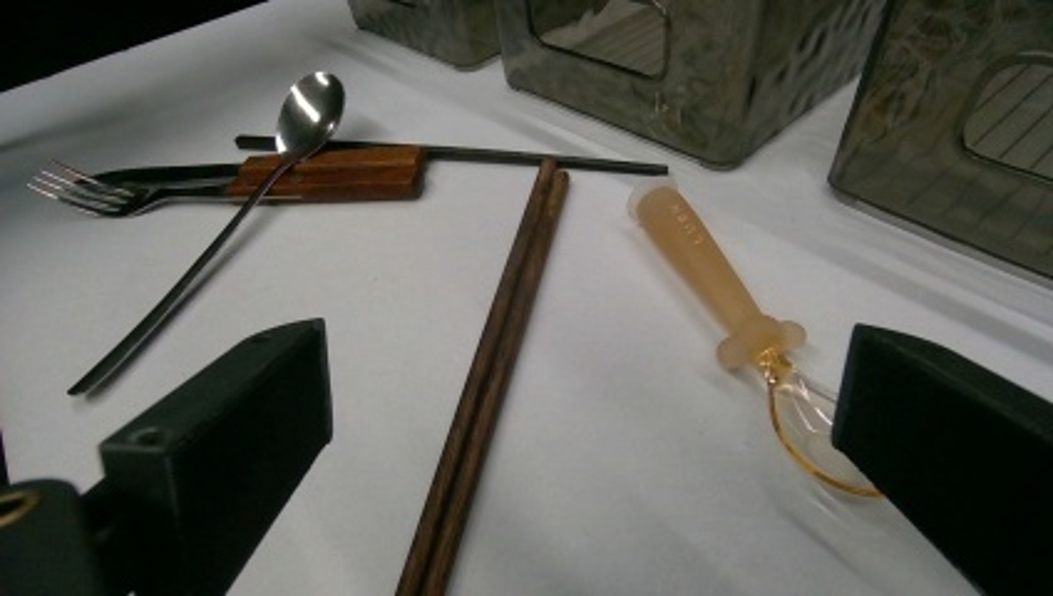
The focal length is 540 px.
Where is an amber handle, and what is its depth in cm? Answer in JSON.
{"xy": [378, 172], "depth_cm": 24.6}
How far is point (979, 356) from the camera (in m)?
0.152
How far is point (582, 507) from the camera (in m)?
0.139
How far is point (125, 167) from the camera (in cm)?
31.2
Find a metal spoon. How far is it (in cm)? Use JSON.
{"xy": [311, 108], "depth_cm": 26.8}
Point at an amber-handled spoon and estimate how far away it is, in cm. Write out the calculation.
Pixel: (761, 338)
Edge pixels: (725, 366), (785, 321)
Apparent size = √((785 − 725)² + (366 − 321)²) = 75 px
Physical size ≈ 2.2 cm
Depth = focal length × physical size / apparent size = 540 × 2.2 / 75 = 15.8 cm
